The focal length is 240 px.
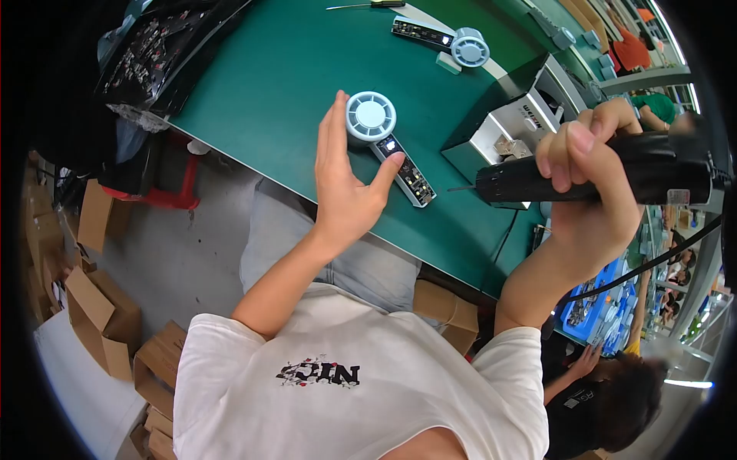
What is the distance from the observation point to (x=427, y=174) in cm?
31.5

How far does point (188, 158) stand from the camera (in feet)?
2.344

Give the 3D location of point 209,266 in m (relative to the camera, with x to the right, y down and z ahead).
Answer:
(-0.845, 0.166, 0.919)

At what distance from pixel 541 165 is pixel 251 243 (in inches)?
22.08

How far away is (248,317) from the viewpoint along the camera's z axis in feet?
0.931

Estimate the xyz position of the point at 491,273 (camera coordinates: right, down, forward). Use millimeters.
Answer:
(183, 68, 360)

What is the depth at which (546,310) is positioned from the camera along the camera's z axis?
243mm

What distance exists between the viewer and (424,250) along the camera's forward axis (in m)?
0.328

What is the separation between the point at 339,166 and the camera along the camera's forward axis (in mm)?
213

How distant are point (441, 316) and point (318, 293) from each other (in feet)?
1.863

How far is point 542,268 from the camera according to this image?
0.203m

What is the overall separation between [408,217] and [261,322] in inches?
10.16

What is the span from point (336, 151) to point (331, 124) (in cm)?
3.1

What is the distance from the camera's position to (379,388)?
0.715 feet

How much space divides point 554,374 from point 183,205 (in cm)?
167.6

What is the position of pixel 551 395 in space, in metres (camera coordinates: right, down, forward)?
(0.604, 0.578, 0.514)

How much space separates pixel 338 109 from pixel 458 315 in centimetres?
85.3

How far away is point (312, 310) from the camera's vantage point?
38.4 cm
